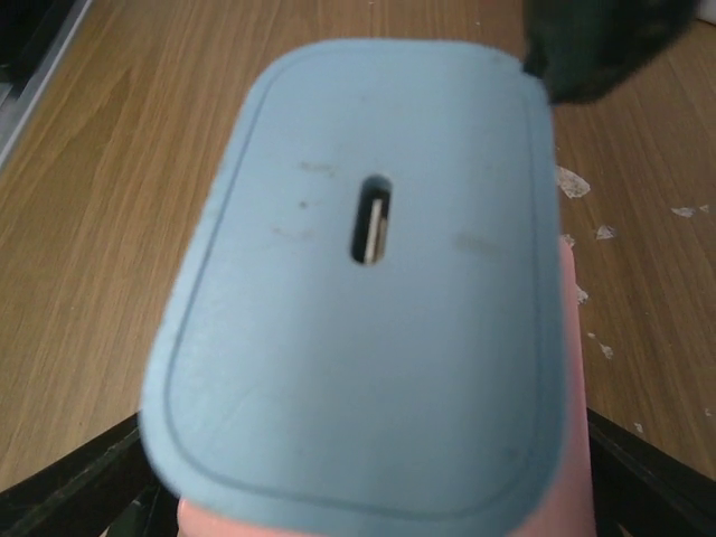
How far back from the lens is point (x=632, y=322) (inches)?
approximately 6.6 inches
How big is the depth gap between point (x=507, y=18) and point (x=176, y=119) (inches)?
approximately 1.4 inches
what's the real distance point (x=96, y=518) to point (x=176, y=119)
(in inches)
approximately 8.2 inches
Give me the range from the camera to point (x=630, y=348). (in inches)
approximately 6.4 inches
Camera-wise, point (x=96, y=518) or point (x=44, y=231), which is closer?
point (x=96, y=518)
